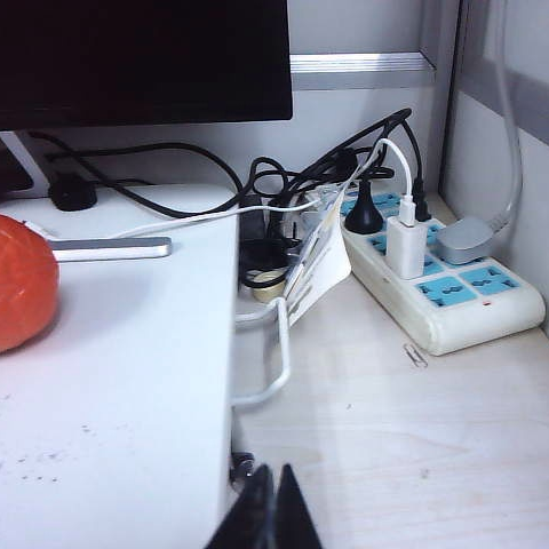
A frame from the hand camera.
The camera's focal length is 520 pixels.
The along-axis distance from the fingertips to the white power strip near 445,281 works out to 28.7 centimeters.
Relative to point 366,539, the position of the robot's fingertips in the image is higher.
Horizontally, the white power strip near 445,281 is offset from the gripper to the right.
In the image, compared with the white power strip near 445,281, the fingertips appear lower.
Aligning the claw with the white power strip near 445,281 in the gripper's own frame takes 9.9 centimeters right and 14.0 centimeters down.
